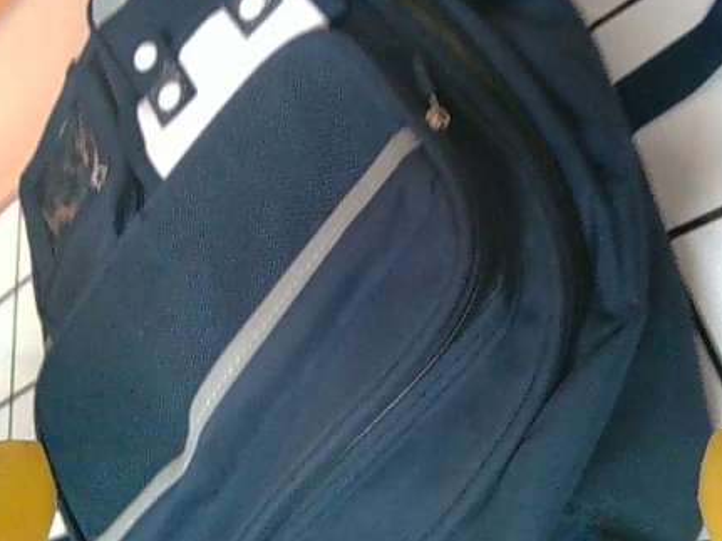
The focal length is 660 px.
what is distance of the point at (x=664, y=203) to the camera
About 24.6 cm
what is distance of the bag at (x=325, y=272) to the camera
About 22.2 cm
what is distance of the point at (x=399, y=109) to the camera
About 22.1 cm
